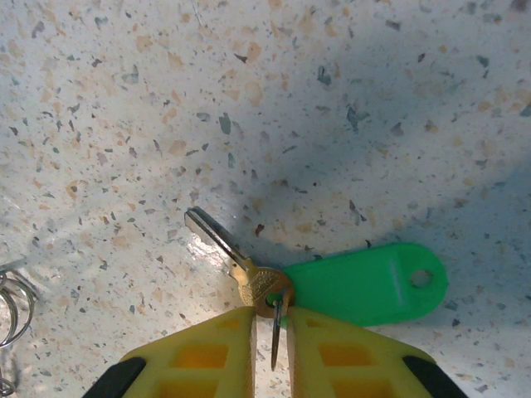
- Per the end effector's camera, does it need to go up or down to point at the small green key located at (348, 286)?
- It's up.
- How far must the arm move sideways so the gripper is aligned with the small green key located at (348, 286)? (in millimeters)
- Around 21 millimeters right.
